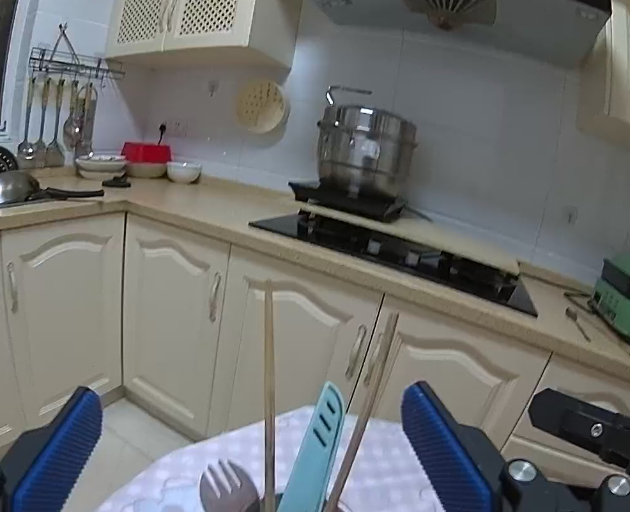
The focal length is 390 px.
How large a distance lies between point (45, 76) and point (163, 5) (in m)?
0.543

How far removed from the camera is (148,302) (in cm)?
114.1

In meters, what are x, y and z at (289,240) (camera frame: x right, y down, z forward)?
(-0.061, -0.037, 0.963)

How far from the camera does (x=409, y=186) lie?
1.345 meters

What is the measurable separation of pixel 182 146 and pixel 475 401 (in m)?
1.544

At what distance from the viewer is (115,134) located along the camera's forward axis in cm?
159.1

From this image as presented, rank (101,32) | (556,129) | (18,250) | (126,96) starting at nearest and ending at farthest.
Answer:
(18,250) → (556,129) → (101,32) → (126,96)

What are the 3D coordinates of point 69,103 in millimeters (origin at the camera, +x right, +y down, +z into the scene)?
(-978, -658, 1306)

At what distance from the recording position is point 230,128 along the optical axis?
1569mm

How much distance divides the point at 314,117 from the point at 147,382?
114.6 centimetres

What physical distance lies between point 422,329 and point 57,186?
1192 mm

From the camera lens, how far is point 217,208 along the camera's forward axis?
117.1cm

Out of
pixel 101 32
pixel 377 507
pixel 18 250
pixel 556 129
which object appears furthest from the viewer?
pixel 101 32

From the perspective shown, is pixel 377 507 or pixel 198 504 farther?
pixel 377 507

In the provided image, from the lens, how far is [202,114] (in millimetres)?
1611

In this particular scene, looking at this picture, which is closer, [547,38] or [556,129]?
[547,38]

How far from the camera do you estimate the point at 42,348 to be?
0.914 metres

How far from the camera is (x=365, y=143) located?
1.010 metres

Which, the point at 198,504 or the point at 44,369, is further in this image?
the point at 44,369

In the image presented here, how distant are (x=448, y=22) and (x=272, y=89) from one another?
28.70 inches

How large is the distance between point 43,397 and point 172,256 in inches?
24.43

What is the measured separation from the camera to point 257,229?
0.999 m

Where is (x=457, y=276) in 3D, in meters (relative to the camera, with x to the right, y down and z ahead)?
(0.370, 0.048, 0.973)
